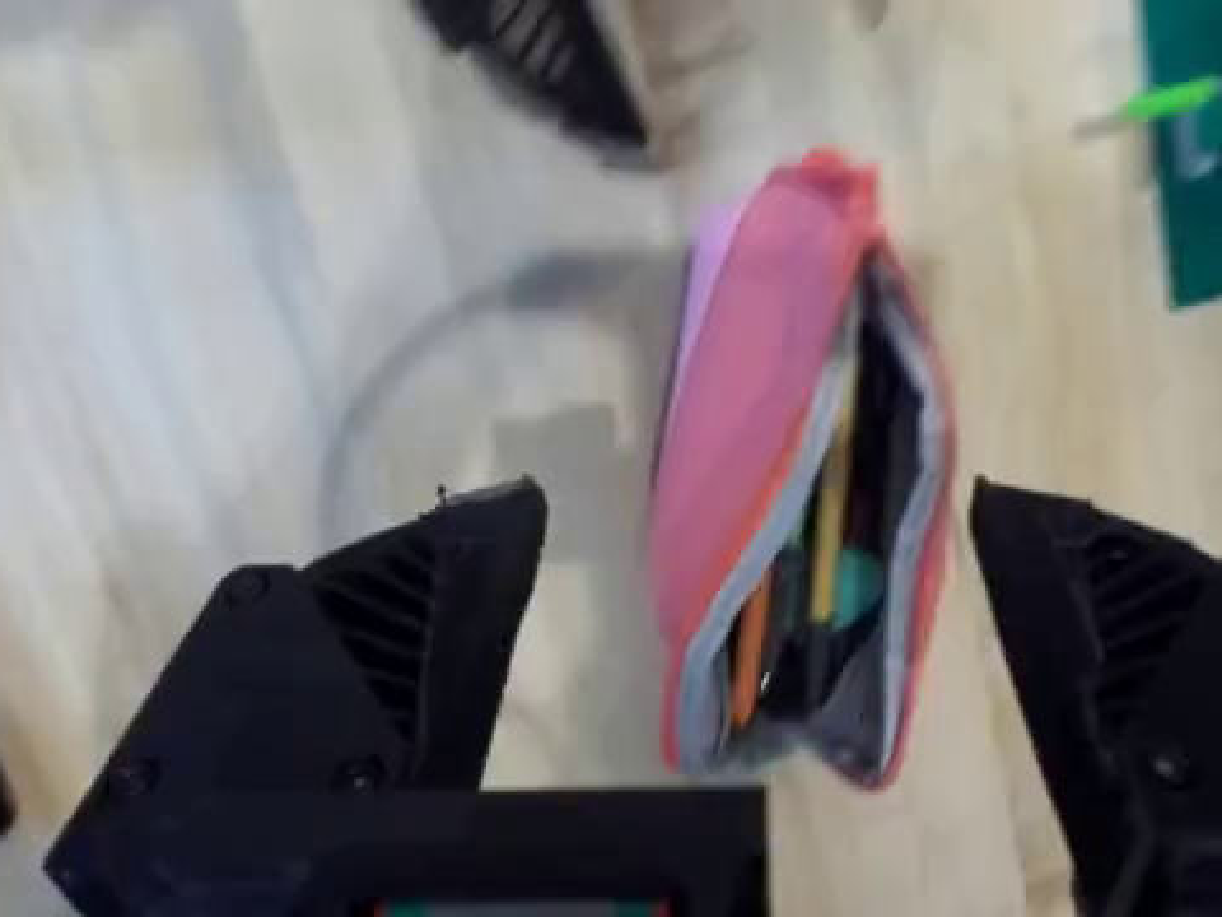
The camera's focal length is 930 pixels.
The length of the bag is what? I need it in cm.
Roughly 24.0 centimetres.

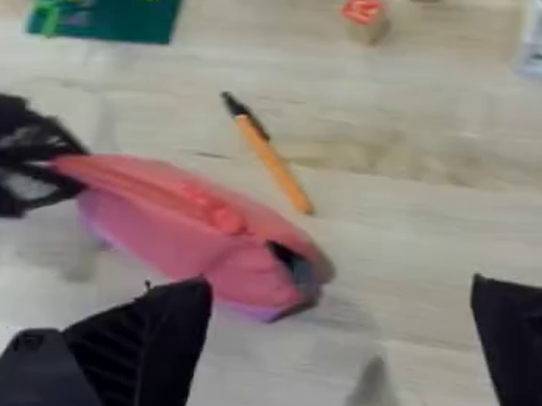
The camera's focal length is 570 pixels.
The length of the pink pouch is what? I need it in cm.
Roughly 22.3 centimetres.

